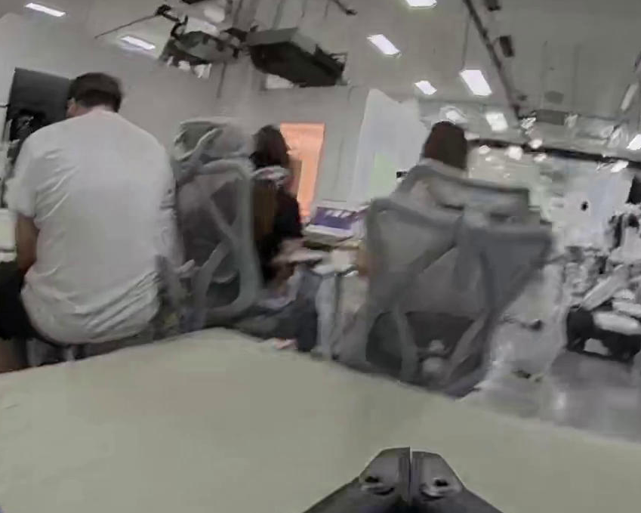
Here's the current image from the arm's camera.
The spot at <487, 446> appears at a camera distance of 75 centimetres.
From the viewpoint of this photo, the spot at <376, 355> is 124 centimetres away.
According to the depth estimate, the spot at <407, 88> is 741 centimetres from the camera.
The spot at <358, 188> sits 682 centimetres from the camera.
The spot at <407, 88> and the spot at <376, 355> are 716 centimetres apart.
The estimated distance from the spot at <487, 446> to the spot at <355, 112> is 676 centimetres.
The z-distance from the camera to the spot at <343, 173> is 698 centimetres.
